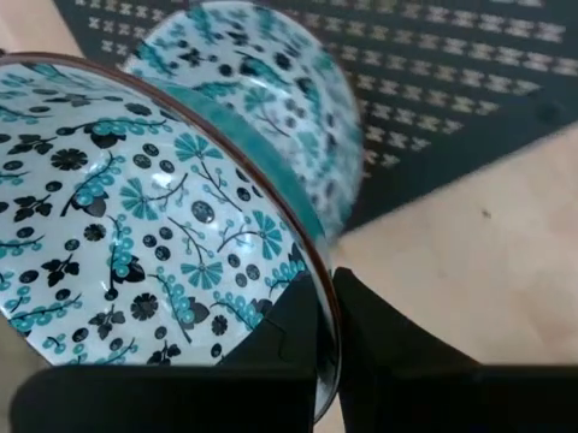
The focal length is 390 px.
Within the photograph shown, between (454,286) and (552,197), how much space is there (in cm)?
10.7

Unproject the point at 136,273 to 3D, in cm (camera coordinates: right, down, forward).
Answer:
(-5.9, 2.2, 14.7)

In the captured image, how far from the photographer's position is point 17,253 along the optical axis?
0.129 m

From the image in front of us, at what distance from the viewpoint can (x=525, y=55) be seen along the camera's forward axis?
166 millimetres

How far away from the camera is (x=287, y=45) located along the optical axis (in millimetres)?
155

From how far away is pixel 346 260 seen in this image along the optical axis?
1.251ft

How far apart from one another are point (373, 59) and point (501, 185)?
7.73 inches

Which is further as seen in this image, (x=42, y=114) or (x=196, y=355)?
(x=196, y=355)

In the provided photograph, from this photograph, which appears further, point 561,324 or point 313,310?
point 561,324

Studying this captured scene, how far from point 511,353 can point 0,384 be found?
0.868 m

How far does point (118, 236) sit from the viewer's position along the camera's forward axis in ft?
0.477

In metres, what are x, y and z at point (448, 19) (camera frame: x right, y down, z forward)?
(0.070, -0.087, 0.172)

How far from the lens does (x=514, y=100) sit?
0.560 feet

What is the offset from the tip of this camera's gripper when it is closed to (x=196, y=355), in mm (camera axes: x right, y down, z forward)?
(-42, 31, 31)

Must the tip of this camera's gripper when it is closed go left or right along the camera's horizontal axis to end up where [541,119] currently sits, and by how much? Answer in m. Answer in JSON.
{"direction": "right", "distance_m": 0.101}

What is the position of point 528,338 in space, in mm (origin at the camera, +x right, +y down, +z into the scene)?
(209, 107, 341)

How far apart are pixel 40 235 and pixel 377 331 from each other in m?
0.123

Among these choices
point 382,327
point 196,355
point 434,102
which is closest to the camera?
point 382,327

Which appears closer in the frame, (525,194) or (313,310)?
(313,310)

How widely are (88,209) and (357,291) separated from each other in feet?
0.345

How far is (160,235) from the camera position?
5.73 inches

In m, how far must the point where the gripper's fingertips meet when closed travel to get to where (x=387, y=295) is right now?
0.286

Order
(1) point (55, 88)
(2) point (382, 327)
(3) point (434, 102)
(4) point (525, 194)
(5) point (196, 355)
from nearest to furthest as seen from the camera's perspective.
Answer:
(2) point (382, 327) → (1) point (55, 88) → (5) point (196, 355) → (3) point (434, 102) → (4) point (525, 194)

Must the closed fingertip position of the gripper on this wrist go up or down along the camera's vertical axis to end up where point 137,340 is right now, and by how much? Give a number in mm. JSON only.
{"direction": "down", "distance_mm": 27}

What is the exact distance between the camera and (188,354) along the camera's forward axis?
14.1 cm

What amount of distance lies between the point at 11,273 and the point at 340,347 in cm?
11.4

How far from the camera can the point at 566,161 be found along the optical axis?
0.992ft
